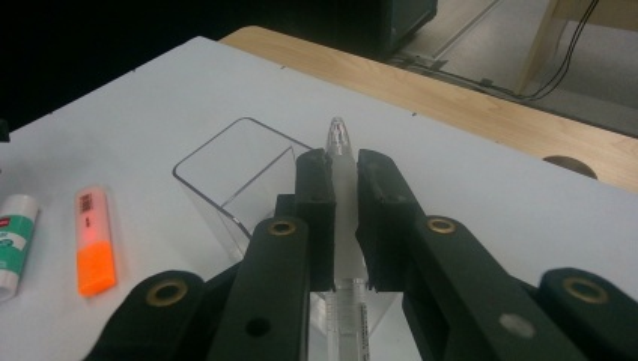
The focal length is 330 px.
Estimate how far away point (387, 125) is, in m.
0.353
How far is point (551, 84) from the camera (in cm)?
149.5
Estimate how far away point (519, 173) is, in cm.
29.3
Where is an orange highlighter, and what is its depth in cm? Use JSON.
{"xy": [97, 266], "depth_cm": 25.4}
